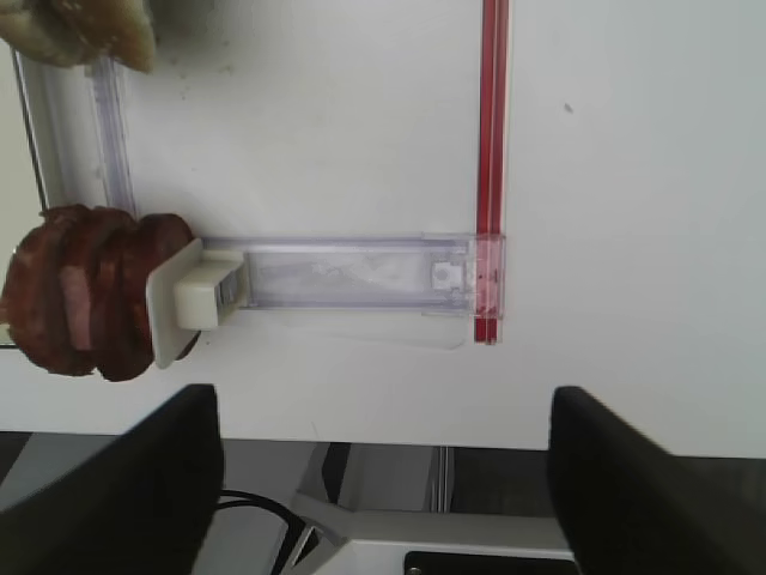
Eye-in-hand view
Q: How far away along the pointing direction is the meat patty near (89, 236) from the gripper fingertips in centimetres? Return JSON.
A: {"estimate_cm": 11.3}
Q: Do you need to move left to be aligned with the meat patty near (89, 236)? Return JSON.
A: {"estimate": true}
